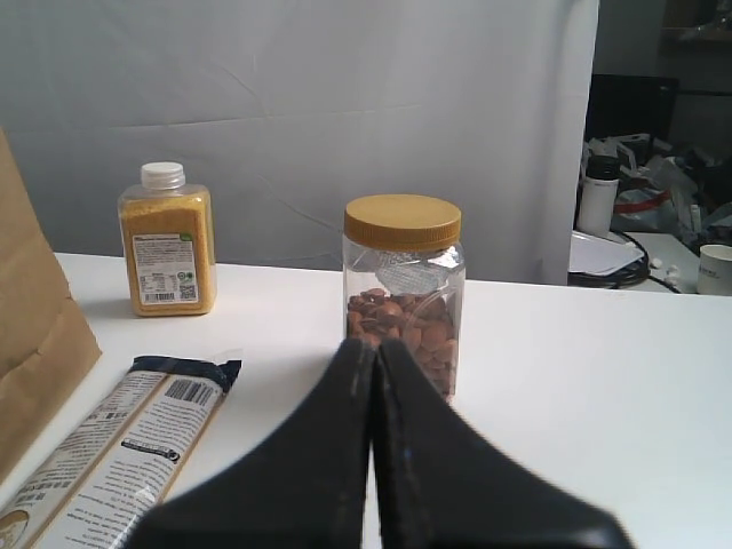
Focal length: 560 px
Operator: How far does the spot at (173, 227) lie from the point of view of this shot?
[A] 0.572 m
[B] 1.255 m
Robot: A
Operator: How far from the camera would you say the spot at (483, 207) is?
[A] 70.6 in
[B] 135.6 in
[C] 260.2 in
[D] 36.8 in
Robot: D
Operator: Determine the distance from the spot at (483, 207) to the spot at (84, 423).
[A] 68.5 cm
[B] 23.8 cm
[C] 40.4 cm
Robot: A
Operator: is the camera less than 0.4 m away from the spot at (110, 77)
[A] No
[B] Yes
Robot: A
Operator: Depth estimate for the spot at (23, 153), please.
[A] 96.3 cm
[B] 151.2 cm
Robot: A
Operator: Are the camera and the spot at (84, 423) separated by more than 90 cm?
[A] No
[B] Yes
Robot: A
